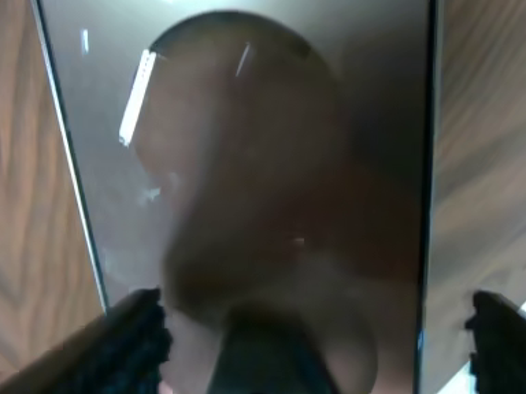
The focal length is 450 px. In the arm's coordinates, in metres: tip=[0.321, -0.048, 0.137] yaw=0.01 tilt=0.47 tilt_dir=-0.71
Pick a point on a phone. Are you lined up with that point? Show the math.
Phone: at (239, 23)
Where the gripper would land: (207, 19)
Offset right in the image ~ 0.013 m
Offset up in the image ~ -0.004 m
Image right, in the arm's axes = (cos(yaw), sin(yaw)) = (cos(0.01), sin(0.01)) = (1.000, 0.010)
Image up, in the arm's axes = (-sin(yaw), cos(yaw)) = (-0.010, 1.000)
Move = offset right * image right + offset up * image up = 0.013 * (1.000, 0.010) + (-0.004) * (-0.010, 1.000) = (0.013, -0.004) m
New position = tip + move = (0.321, -0.048) + (0.013, -0.004) = (0.334, -0.052) m
Length of the move = sqrt(0.013**2 + (-0.004)**2) = 0.014 m
Lined up (within 0.02 m)? 0.014 < 0.02, so yes
